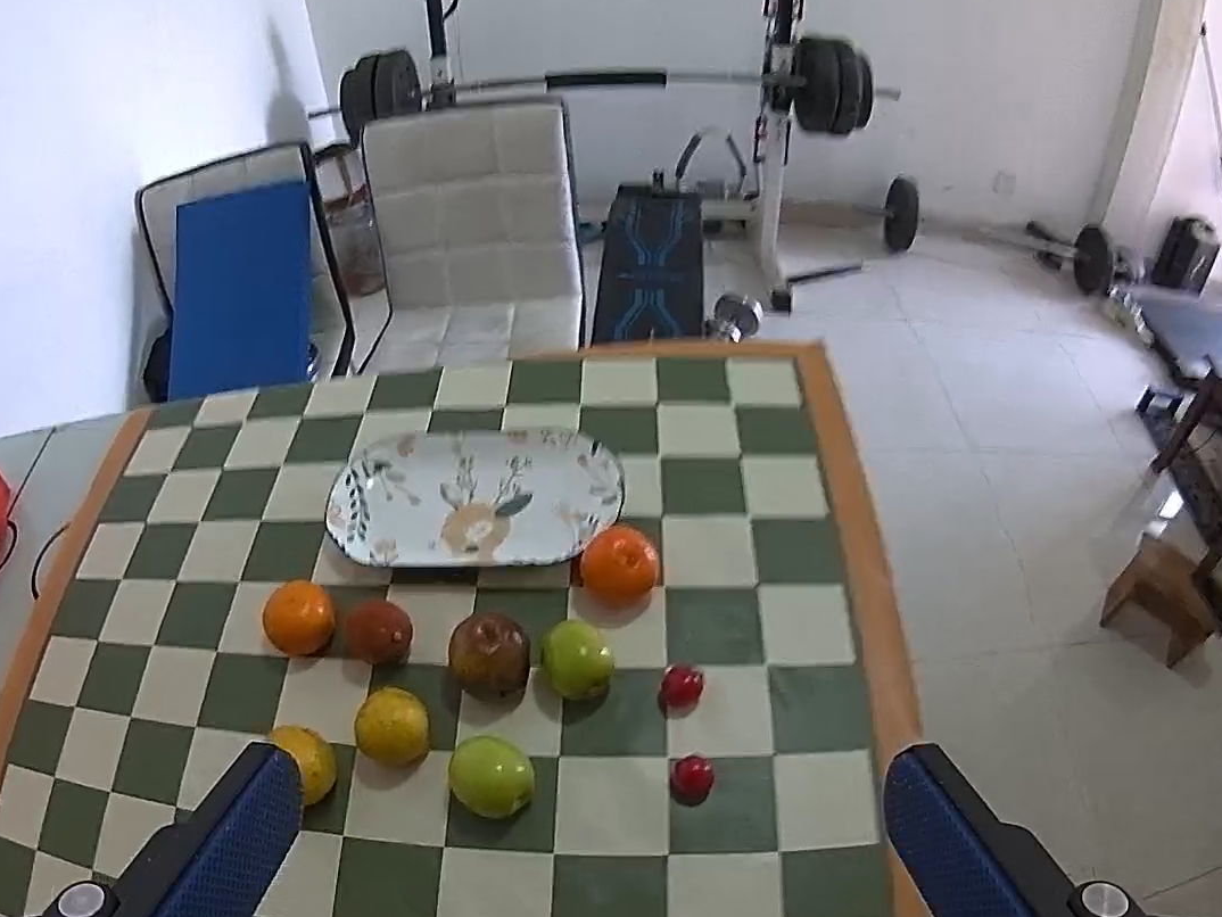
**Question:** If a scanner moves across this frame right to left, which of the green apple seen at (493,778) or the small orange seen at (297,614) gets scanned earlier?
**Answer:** The green apple

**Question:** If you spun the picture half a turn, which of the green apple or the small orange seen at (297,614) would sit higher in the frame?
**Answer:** The green apple

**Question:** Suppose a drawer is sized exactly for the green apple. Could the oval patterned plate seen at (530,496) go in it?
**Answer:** No

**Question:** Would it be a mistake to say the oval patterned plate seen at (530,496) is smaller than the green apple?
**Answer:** Yes

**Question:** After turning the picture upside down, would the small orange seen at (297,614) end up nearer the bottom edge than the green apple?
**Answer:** Yes

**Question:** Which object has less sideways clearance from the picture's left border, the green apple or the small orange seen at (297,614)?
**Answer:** The small orange

